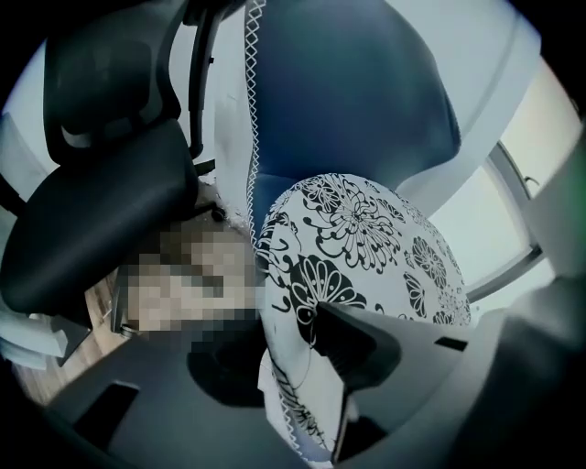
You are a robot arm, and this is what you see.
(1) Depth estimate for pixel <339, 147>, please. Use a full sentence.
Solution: Pixel <339, 147> sits 194 millimetres from the camera.
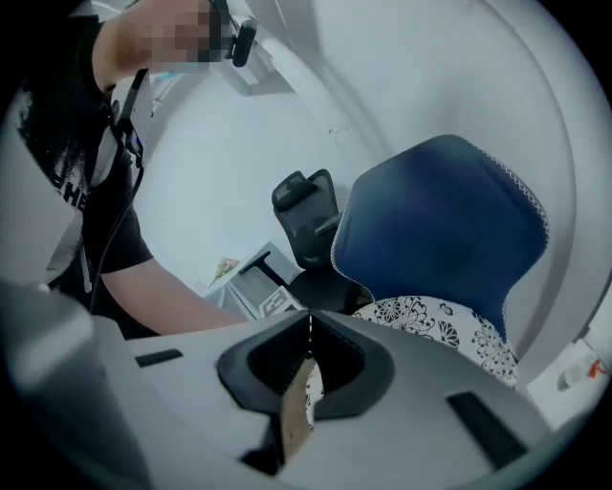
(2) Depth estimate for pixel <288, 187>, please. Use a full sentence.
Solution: Pixel <288, 187> sits 926 millimetres from the camera.
